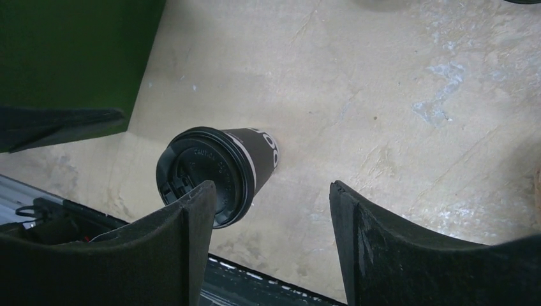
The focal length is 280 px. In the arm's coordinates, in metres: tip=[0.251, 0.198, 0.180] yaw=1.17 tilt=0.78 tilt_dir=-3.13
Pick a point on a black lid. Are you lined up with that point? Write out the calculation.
Black lid: at (196, 160)
Where the gripper would land, going straight down: (332, 143)
Offset right in the picture ≈ -0.086 m
Offset up in the picture ≈ -0.002 m
Picture right, in the arm's axes = (cos(yaw), sin(yaw)) = (cos(1.17), sin(1.17)) = (0.390, 0.921)
Picture up, in the arm's axes = (-sin(yaw), cos(yaw)) = (-0.921, 0.390)
Move = offset right × picture right + offset up × picture up = -0.086 × (0.390, 0.921) + (-0.002) × (-0.921, 0.390) = (-0.032, -0.080) m
New position = tip + move = (0.251, 0.198) + (-0.032, -0.080) = (0.219, 0.118) m
Distance to move = √((-0.032)² + (-0.080)²) = 0.086 m
Lined up (within 0.02 m)? 0.086 ≥ 0.02, so no
